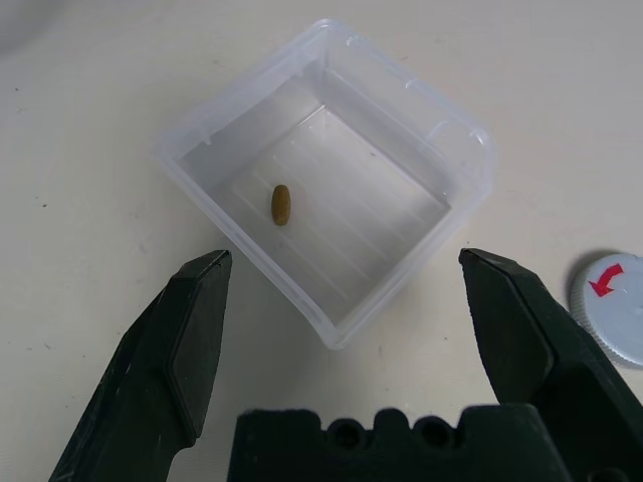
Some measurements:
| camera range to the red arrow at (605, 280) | 17 cm |
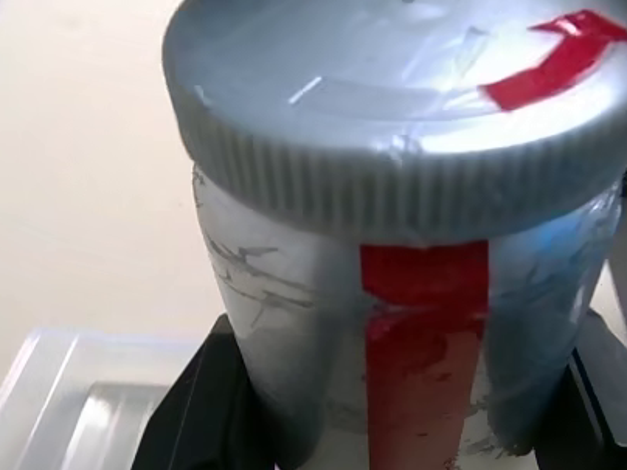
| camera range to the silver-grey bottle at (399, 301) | 7 cm |
